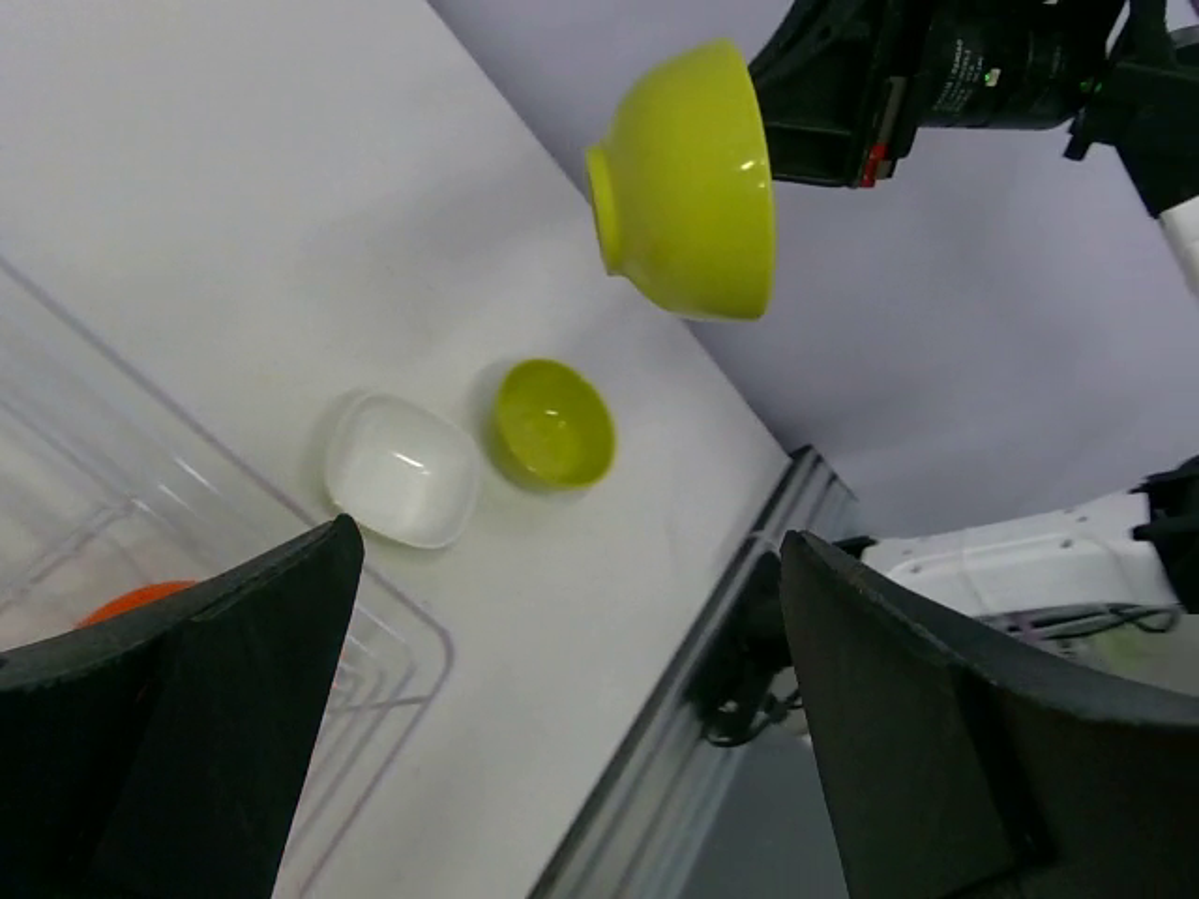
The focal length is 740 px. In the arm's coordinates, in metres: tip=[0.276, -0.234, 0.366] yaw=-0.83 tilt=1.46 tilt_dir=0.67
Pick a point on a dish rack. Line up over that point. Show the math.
Dish rack: pixel (122, 497)
Where the gripper would land: (208, 763)
Gap right in the image ~ -0.085 m
Gap up in the image ~ 0.134 m
Image right, in the arm's axes = (cos(yaw), sin(yaw)) = (cos(-0.83), sin(-0.83)) = (0.675, -0.738)
Image up, in the arm's axes = (-sin(yaw), cos(yaw)) = (0.738, 0.675)
Move = gap right * image right + gap up * image up = -0.085 * (0.675, -0.738) + 0.134 * (0.738, 0.675) = (0.042, 0.153) m
New position = tip + move = (0.276, -0.234) + (0.042, 0.153) = (0.318, -0.081) m
Length of the move = sqrt(0.042**2 + 0.153**2) = 0.159 m
Already lined up (within 0.02 m)? 0.159 >= 0.02, so no
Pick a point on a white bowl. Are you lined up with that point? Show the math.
White bowl: pixel (401, 469)
Where the gripper would land: (208, 763)
Gap right in the image ~ 0.072 m
Gap up in the image ~ 0.206 m
Image right, in the arm's axes = (cos(yaw), sin(yaw)) = (cos(-0.83), sin(-0.83)) = (0.675, -0.738)
Image up, in the arm's axes = (-sin(yaw), cos(yaw)) = (0.738, 0.675)
Move = gap right * image right + gap up * image up = 0.072 * (0.675, -0.738) + 0.206 * (0.738, 0.675) = (0.201, 0.086) m
New position = tip + move = (0.276, -0.234) + (0.201, 0.086) = (0.477, -0.148) m
Length of the move = sqrt(0.201**2 + 0.086**2) = 0.219 m
Lined up (within 0.02 m)? 0.219 >= 0.02, so no
